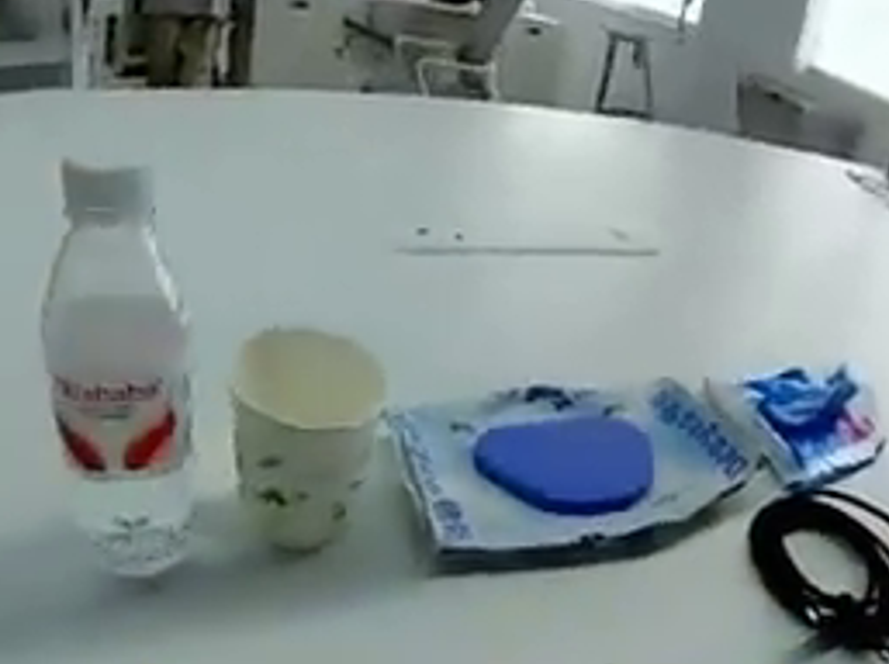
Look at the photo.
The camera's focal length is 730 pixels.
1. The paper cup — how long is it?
Judging from the image, the paper cup is about 9.9 cm long.
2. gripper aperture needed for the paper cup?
The width across the paper cup works out to 5.8 cm.
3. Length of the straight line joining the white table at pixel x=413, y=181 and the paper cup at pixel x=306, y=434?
The segment joining the white table and the paper cup has a length of 55.9 cm.
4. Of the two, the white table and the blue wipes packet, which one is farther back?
Of the white table and the blue wipes packet, the more distant from the viewpoint is the white table.
